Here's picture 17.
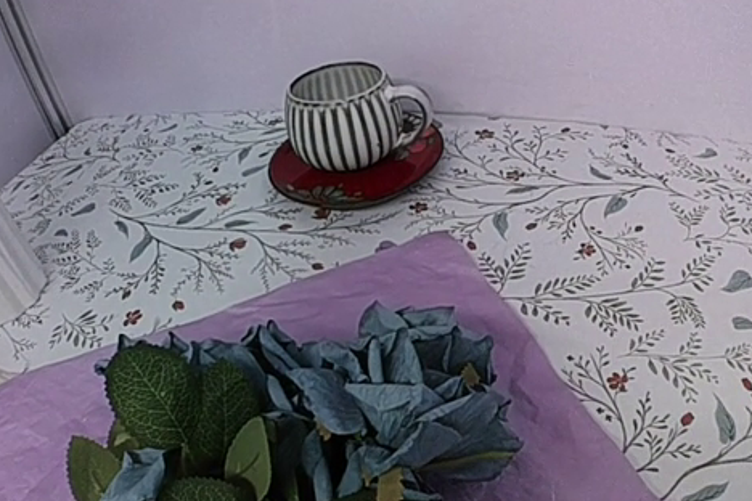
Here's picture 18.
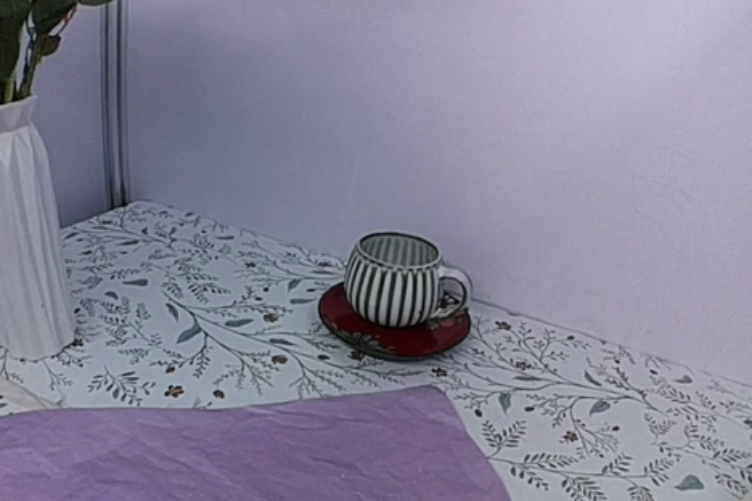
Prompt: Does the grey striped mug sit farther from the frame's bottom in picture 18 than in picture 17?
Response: no

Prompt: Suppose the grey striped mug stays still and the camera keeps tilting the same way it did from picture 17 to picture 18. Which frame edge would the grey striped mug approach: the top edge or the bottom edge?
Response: the bottom edge

